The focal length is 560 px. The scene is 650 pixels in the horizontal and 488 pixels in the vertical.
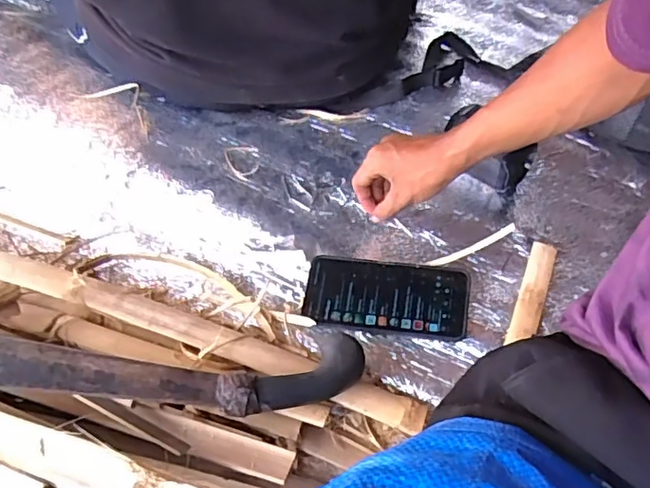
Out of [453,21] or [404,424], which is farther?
[453,21]

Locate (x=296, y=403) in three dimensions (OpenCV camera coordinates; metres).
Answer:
(-0.023, 0.140, 0.477)

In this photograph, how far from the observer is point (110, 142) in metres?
0.744

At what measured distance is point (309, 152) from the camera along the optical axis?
74.5 cm

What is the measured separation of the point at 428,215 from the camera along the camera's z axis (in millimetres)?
663

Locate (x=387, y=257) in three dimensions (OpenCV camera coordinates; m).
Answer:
(0.073, 0.017, 0.619)

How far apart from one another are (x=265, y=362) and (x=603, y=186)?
475mm

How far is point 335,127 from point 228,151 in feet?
0.502

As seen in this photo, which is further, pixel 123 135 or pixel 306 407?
pixel 123 135

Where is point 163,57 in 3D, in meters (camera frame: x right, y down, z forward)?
(-0.182, -0.213, 0.698)

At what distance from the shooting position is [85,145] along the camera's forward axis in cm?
75.4

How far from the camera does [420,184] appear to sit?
0.545m

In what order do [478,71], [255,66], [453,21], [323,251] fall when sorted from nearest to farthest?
[323,251]
[255,66]
[478,71]
[453,21]

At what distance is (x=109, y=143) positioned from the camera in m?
0.744

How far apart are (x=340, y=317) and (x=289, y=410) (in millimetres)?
123

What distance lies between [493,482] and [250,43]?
56.4cm

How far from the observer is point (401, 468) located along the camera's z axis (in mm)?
293

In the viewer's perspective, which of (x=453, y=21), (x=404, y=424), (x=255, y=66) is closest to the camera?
(x=404, y=424)

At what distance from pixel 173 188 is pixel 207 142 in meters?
0.090

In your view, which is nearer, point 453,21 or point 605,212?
point 605,212

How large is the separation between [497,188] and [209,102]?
15.15 inches

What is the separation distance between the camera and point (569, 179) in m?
0.691

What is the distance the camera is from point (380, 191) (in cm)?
61.4
